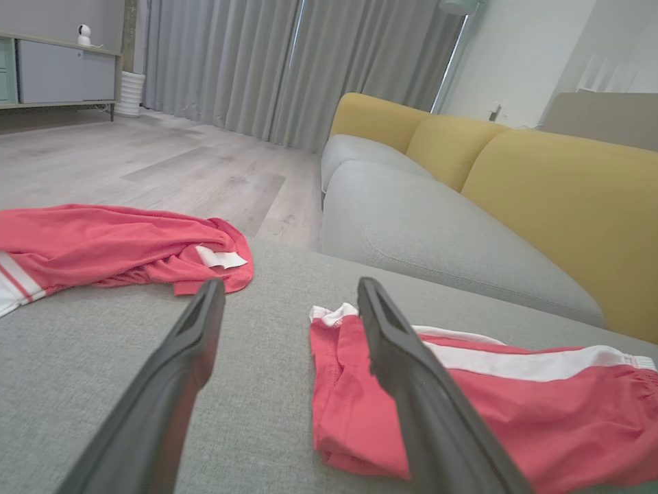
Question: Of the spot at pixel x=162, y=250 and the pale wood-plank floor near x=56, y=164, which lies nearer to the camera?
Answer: spot at pixel x=162, y=250

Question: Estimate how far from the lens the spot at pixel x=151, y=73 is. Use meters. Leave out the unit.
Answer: 3.415

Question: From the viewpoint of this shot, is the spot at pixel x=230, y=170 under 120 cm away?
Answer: no

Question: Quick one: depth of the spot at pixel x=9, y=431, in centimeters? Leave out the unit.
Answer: 15.5

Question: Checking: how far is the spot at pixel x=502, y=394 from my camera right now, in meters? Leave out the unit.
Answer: 0.244

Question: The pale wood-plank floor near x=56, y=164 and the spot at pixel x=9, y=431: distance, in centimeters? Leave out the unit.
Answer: 177.0

